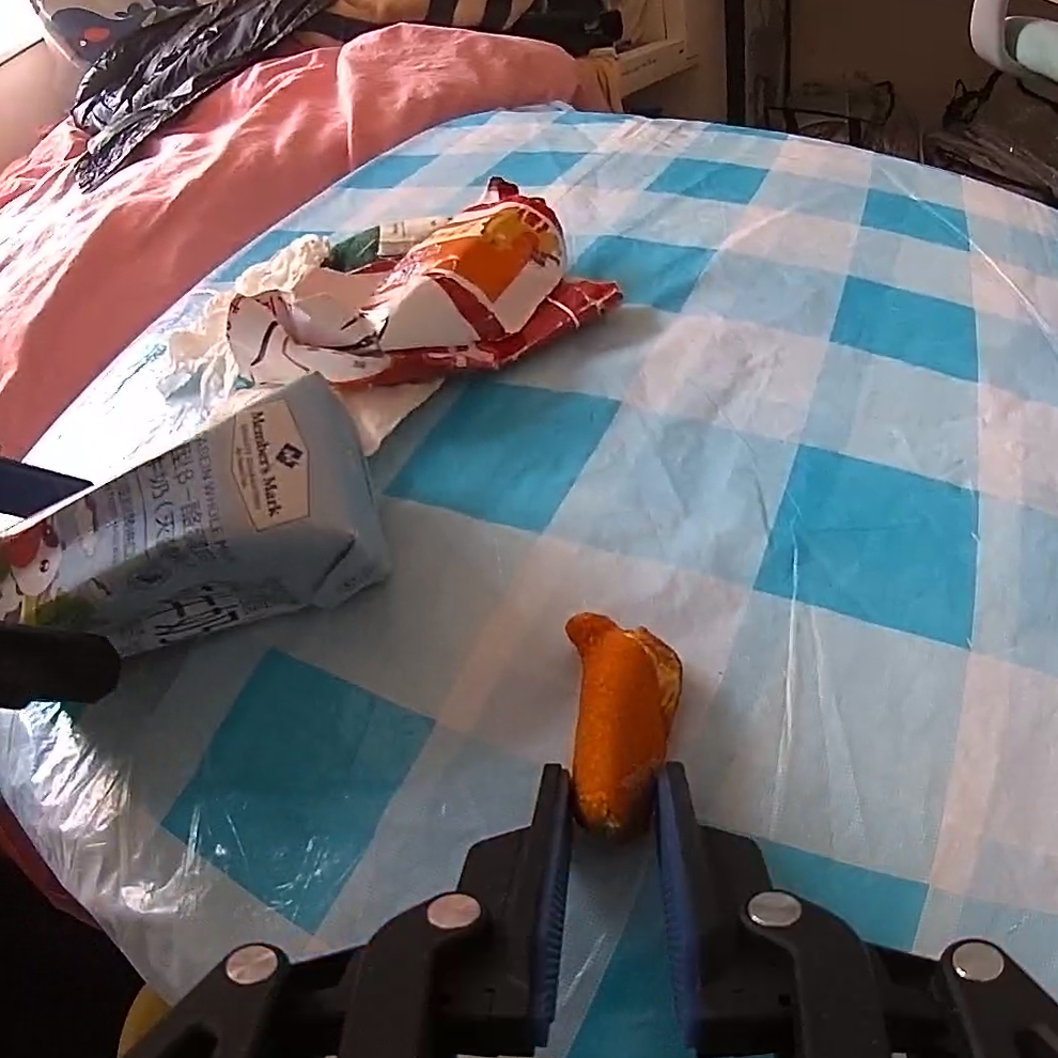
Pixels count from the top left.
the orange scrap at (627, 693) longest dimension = 4.0 centimetres
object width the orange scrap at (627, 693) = 1.9 centimetres
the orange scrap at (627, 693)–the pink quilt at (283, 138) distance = 50.7 centimetres
